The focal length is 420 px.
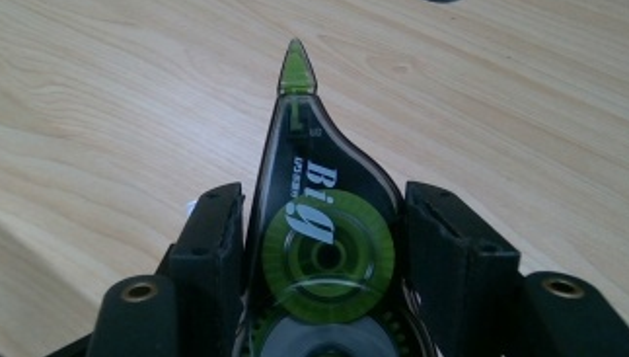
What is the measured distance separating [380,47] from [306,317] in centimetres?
24.4

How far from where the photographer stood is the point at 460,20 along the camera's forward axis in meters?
0.31

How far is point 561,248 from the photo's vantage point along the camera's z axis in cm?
23.4

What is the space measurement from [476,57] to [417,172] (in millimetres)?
104

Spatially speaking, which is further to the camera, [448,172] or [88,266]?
[448,172]

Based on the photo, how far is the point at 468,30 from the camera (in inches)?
12.15

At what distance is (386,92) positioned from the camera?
0.914 feet

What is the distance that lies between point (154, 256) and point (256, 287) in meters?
0.15

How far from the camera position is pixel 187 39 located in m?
0.29

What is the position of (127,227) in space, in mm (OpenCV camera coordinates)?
(-103, 27, 226)

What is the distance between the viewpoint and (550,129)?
0.27 metres

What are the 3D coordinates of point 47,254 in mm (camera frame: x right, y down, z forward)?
(-143, 41, 216)

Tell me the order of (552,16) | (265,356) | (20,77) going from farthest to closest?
(552,16) → (20,77) → (265,356)

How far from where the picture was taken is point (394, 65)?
0.950ft

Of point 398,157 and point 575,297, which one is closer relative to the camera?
point 575,297

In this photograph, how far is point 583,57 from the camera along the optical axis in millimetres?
301

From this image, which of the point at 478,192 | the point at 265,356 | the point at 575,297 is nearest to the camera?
the point at 575,297

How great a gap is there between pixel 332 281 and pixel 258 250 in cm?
1.7

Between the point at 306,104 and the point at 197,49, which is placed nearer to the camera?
the point at 306,104

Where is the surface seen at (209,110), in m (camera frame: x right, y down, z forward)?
(-0.067, -0.043, 0.265)

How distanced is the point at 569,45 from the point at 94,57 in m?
0.33

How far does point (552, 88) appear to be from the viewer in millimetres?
287
